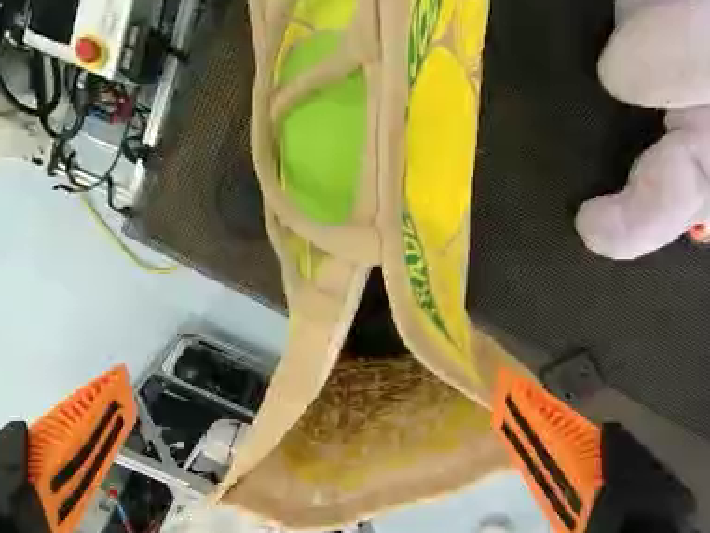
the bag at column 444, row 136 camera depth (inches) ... 14.9
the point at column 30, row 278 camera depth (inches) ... 45.4
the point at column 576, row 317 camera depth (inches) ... 22.1
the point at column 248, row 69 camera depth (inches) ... 18.4
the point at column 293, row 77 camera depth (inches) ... 15.3
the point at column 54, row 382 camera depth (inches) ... 48.2
